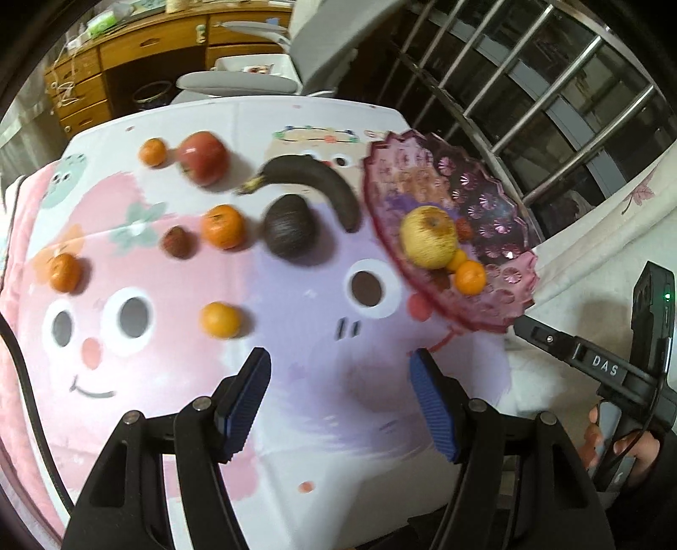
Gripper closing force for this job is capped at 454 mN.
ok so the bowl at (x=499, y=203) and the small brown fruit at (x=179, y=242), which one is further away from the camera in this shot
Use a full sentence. Comparing how far the bowl at (x=499, y=203) and the small brown fruit at (x=179, y=242) are from the camera, the farther is the bowl.
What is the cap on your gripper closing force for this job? My gripper closing force is capped at 454 mN.
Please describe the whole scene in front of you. A table covered with a pink, purple and white cartoon cloth holds several orange fruits, a red fruit, a dark banana-shaped item and a dark rounded one. A pink translucent bowl with more fruit sits at the right, near metal bars. A wooden desk and a grey chair are in the background, and a person's hand is holding a black device marked DAS at the right.
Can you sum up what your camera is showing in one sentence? I see assorted fruit spread on a table with a cartoon-print cloth, next to a pink bowl holding more fruit, with black gripper jaws in the foreground.
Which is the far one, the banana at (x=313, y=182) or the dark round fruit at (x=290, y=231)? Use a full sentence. Of the banana at (x=313, y=182) and the dark round fruit at (x=290, y=231), the camera is farther from the banana.
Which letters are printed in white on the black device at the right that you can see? DAS
